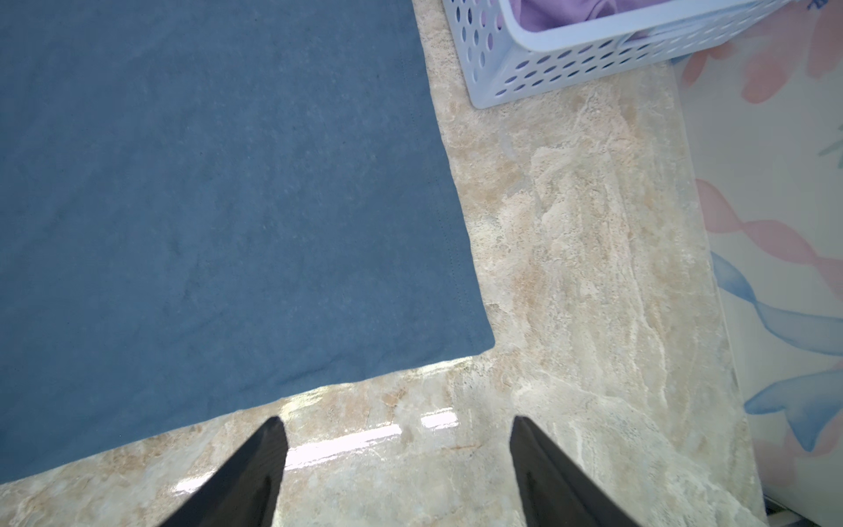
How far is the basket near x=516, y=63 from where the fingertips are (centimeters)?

19.5 centimeters

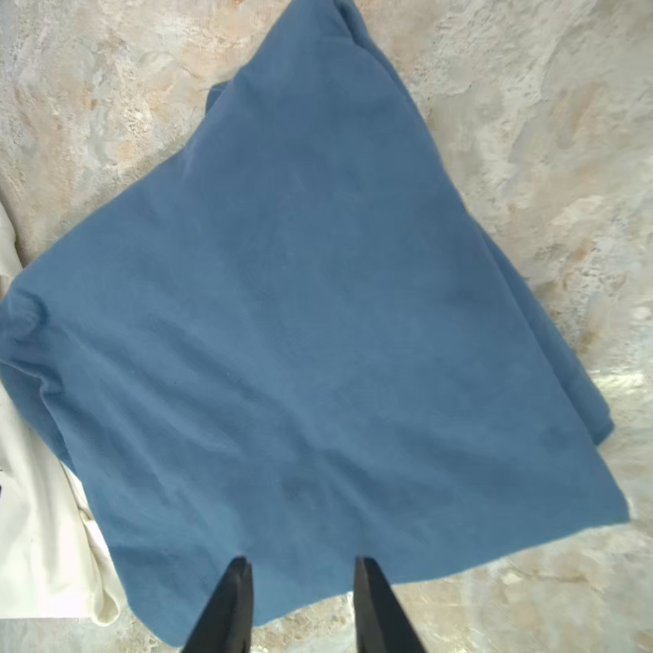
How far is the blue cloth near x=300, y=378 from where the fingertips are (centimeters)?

9.9 centimeters

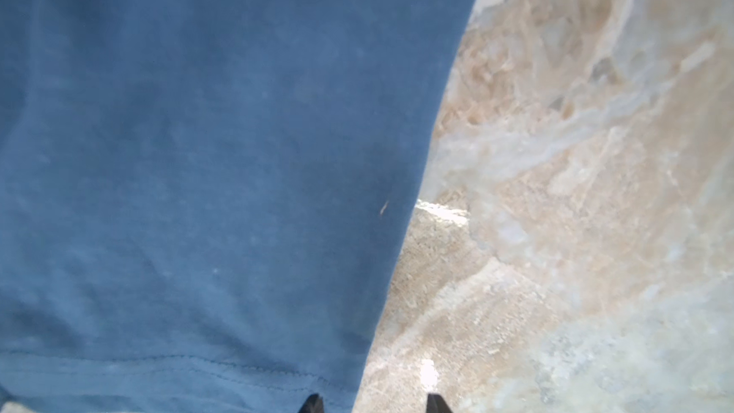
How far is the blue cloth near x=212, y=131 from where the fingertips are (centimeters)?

9.6 centimeters

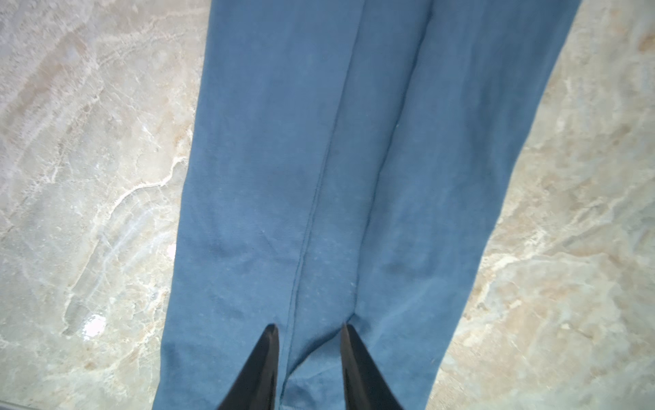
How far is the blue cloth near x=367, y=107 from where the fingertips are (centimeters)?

14.4 centimeters

